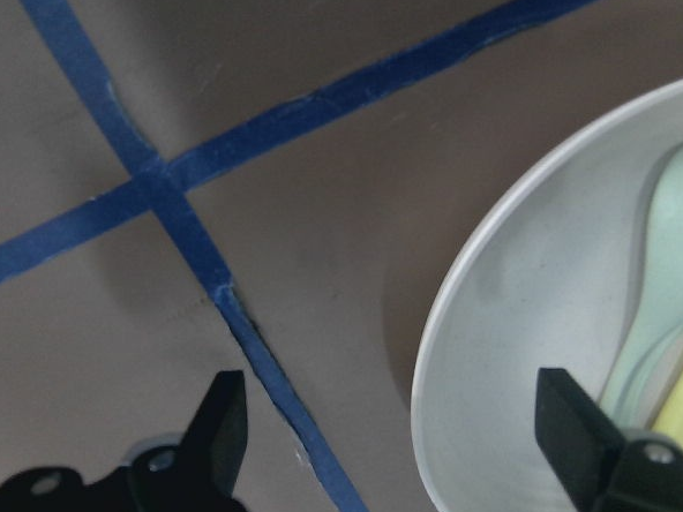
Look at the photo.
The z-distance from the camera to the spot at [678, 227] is 17.1 cm.
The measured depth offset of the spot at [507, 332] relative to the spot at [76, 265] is 3.5 cm.
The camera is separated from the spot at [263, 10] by 14.0 cm.
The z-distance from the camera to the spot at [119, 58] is 13.8 cm.
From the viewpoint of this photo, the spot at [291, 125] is 15.3 cm away.
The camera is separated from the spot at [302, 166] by 15.8 cm.
